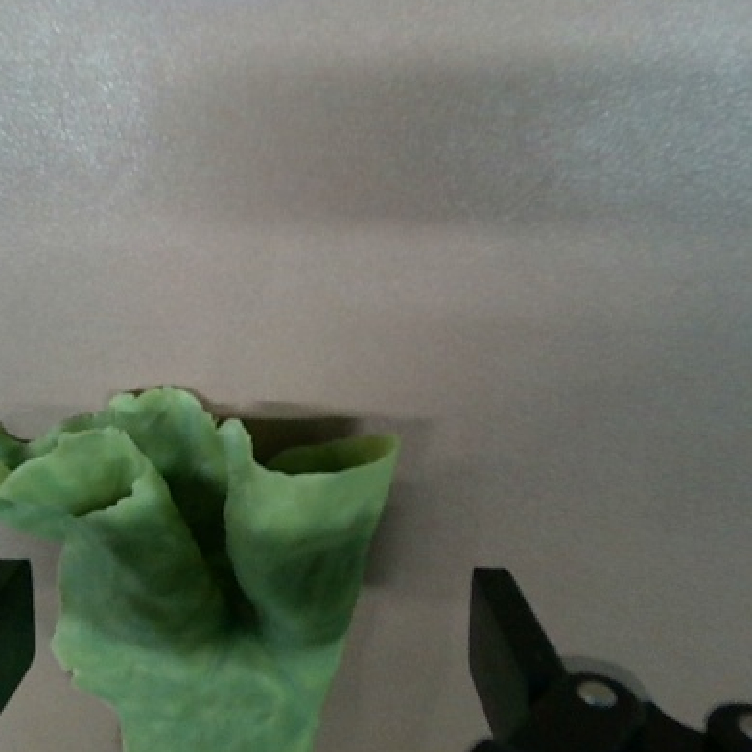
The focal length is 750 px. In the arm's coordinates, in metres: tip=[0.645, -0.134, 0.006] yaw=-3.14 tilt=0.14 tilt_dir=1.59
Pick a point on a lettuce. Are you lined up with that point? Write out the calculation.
Lettuce: pixel (200, 580)
Spot straight below the gripper: (252, 601)
Gap right in the picture: about -0.010 m
Gap up in the picture: about 0.011 m
Picture right, in the arm's axes = (cos(yaw), sin(yaw)) = (cos(-3.14), sin(-3.14)) = (-1.000, -0.002)
Picture up, in the arm's axes = (-sin(yaw), cos(yaw)) = (0.002, -1.000)
Move = gap right * picture right + gap up * picture up = -0.010 * (-1.000, -0.002) + 0.011 * (0.002, -1.000) = (0.010, -0.011) m
Goal = tip + move = (0.645, -0.134) + (0.010, -0.011) = (0.655, -0.145) m
Length of the move = sqrt(0.010^2 + (-0.011)^2) = 0.015 m
Lined up (within 0.02 m)? 0.015 < 0.02, so yes
